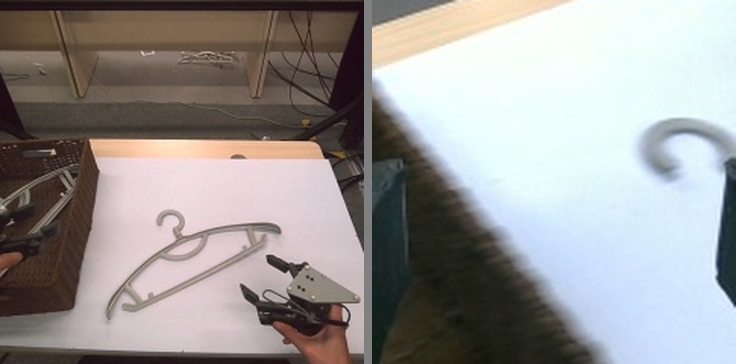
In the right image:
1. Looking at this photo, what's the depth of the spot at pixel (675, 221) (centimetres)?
Close to 34.9 cm.
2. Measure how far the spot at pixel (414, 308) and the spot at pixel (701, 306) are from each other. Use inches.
Straight line: 6.1 in.
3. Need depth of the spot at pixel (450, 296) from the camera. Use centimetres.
Its depth is about 27.1 cm.
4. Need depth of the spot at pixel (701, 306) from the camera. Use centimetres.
Maybe 31.0 cm.
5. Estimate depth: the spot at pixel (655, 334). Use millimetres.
Maybe 297 mm.
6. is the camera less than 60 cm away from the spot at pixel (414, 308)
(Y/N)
Y
